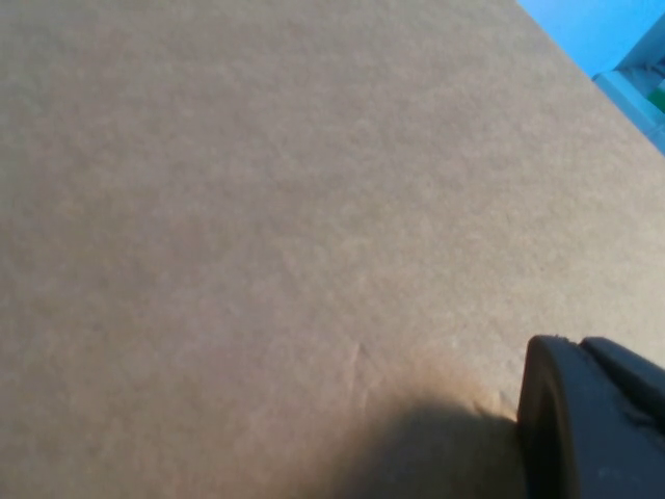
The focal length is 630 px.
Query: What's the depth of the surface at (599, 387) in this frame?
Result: 9.4cm
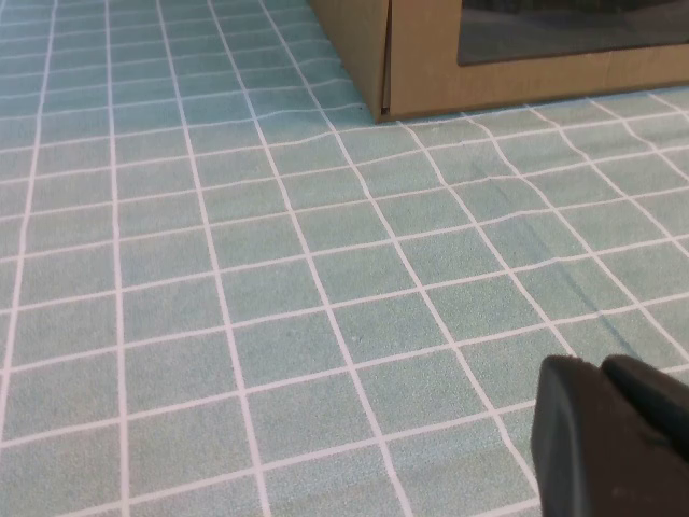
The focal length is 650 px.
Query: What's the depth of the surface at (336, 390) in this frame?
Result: 27.6cm
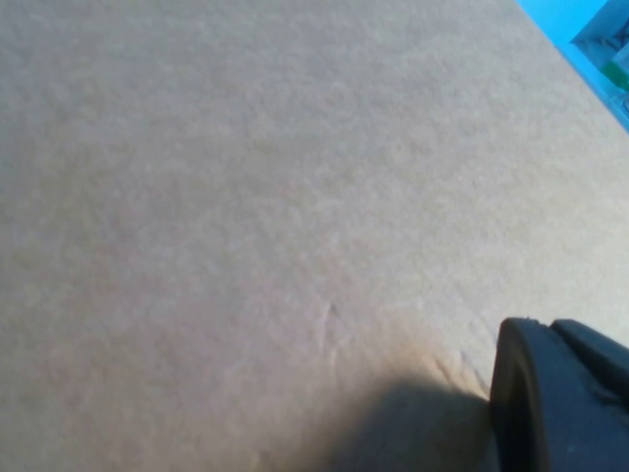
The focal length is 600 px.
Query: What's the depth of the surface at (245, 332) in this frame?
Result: 12.1cm
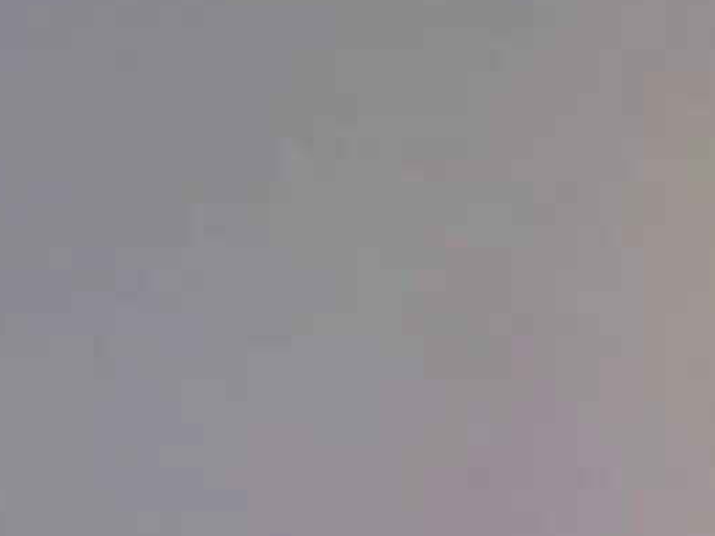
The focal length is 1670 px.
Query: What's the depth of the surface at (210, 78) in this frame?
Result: 44.6cm
